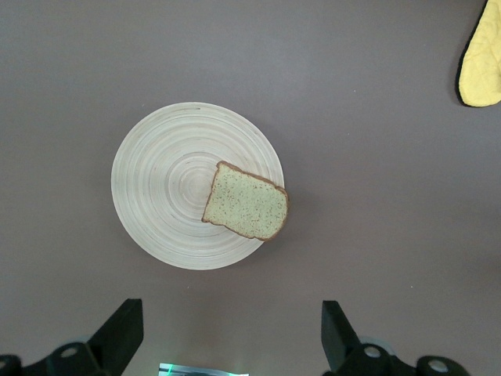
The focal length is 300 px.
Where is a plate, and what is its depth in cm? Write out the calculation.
Location: (166, 160)
Endpoints: (164, 262), (223, 108)
Size in the image = √((223 - 164)² + (262 - 108)²) = 165 px
True size ≈ 29.5 cm
Distance from the camera = focal length × true size / size in the image = 300 × 29.5 / 165 = 53.6 cm
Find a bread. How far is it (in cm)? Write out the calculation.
Location: (246, 204)
Endpoints: (211, 190), (286, 218)
Size in the image = √((286 - 211)² + (218 - 190)²) = 80 px
True size ≈ 13.9 cm
Distance from the camera = focal length × true size / size in the image = 300 × 13.9 / 80 = 52.1 cm
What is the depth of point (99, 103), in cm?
52.8
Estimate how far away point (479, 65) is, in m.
0.509
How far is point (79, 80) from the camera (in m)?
0.518
